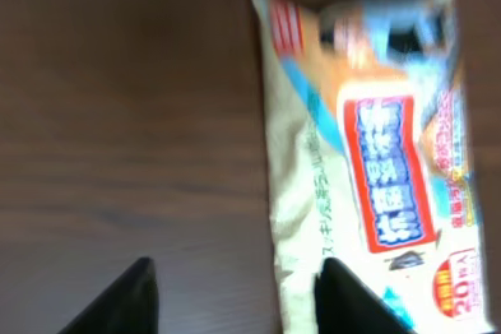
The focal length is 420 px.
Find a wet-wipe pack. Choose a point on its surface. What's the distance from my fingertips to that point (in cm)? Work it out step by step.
Where the fingertips would meet: at (228, 282), depth ≈ 9.5 cm
Wet-wipe pack: at (375, 205), depth ≈ 21.2 cm
Forward = object depth − fingertip depth = 21.2 − 9.5 = 11.7 cm
Right of the fingertips ≈ 7.4 cm
Down from the fingertips ≈ 0.2 cm
Distance = √(forward² + right² + down²) = √(11.7² + 7.4² + 0.2²) = 13.8 cm
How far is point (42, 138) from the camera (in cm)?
21.7
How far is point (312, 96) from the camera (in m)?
0.210
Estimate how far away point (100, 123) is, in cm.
22.4
